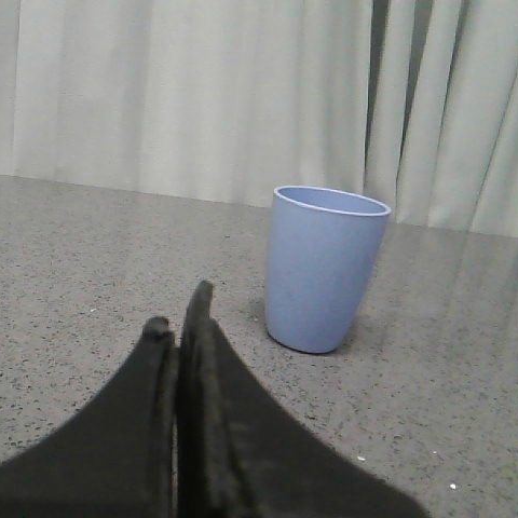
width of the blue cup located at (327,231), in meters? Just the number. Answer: 0.067
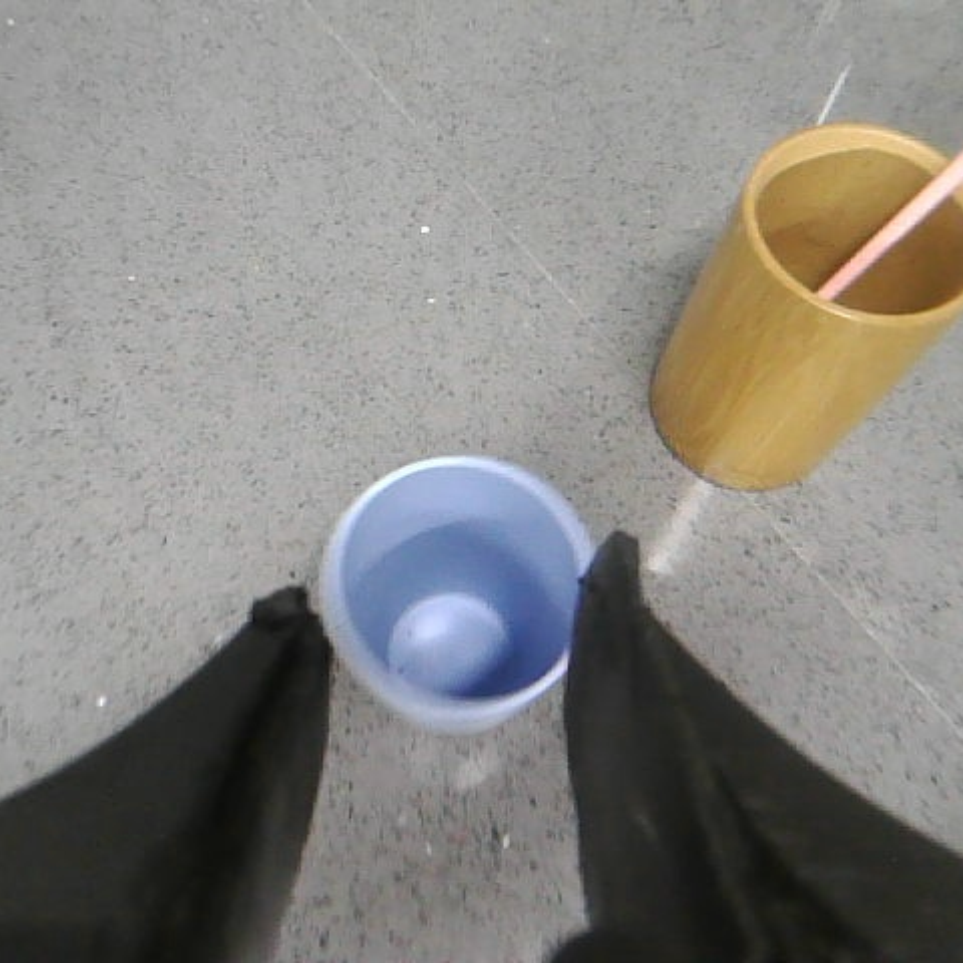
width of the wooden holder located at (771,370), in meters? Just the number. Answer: 0.079
